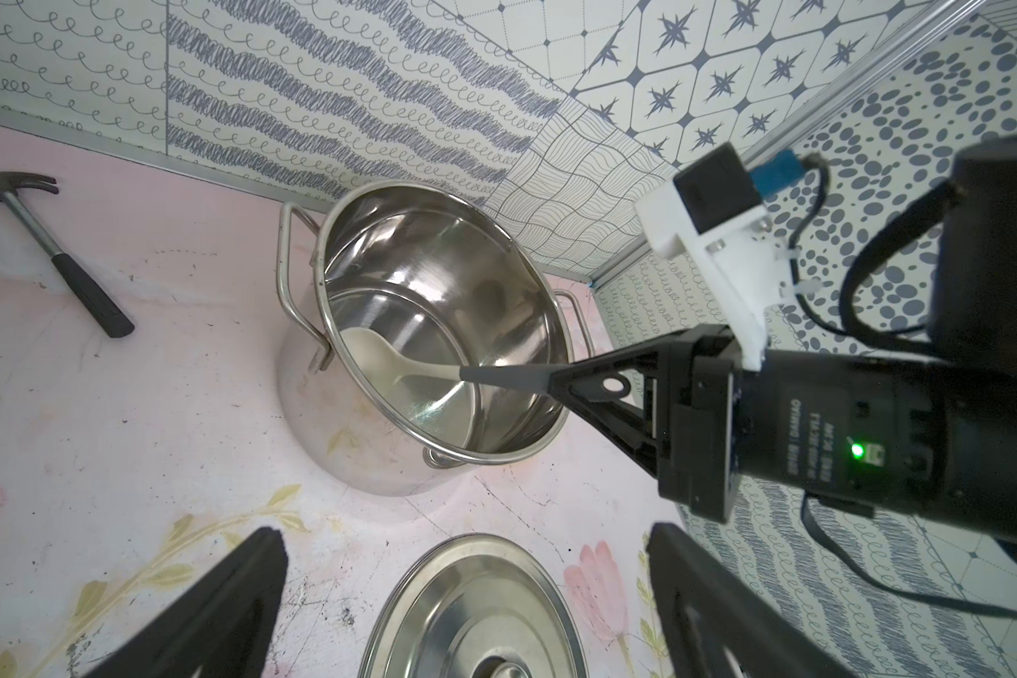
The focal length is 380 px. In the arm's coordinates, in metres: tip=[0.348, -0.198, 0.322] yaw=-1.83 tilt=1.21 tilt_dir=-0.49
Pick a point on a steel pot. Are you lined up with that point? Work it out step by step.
Steel pot: pixel (412, 253)
Where the gripper would land if lowered straight down: (263, 621)
Gap right in the image ≈ 0.048 m
Gap up in the image ≈ 0.334 m
Image right, in the arm's axes = (cos(yaw), sin(yaw)) = (cos(-1.83), sin(-1.83)) = (-0.256, -0.967)
Image up, in the arm's axes = (-sin(yaw), cos(yaw)) = (0.967, -0.256)
Move = gap right × image right + gap up × image up = 0.048 × (-0.256, -0.967) + 0.334 × (0.967, -0.256) = (0.311, -0.132) m
New position = tip + move = (0.348, -0.198) + (0.311, -0.132) = (0.659, -0.330) m
Distance to move = √(0.311² + (-0.132)²) = 0.338 m
Lined up (within 0.02 m)? 0.338 ≥ 0.02, so no
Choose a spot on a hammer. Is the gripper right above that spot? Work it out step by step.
Hammer: pixel (90, 293)
Where the gripper would land if lowered straight down: (263, 621)
Gap right in the image ≈ -0.204 m
Gap up in the image ≈ 0.203 m
Image right, in the arm's axes = (cos(yaw), sin(yaw)) = (cos(-1.83), sin(-1.83)) = (-0.256, -0.967)
Image up, in the arm's axes = (-sin(yaw), cos(yaw)) = (0.967, -0.256)
Move = gap right × image right + gap up × image up = -0.204 × (-0.256, -0.967) + 0.203 × (0.967, -0.256) = (0.249, 0.145) m
New position = tip + move = (0.348, -0.198) + (0.249, 0.145) = (0.597, -0.053) m
Distance to move = √(0.249² + 0.145²) = 0.288 m
Lined up (within 0.02 m)? 0.288 ≥ 0.02, so no
